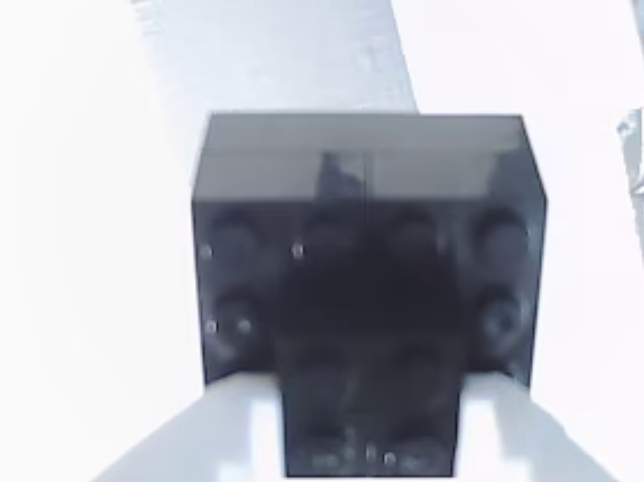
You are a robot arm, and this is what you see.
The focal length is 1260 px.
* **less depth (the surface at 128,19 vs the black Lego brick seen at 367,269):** the black Lego brick seen at 367,269
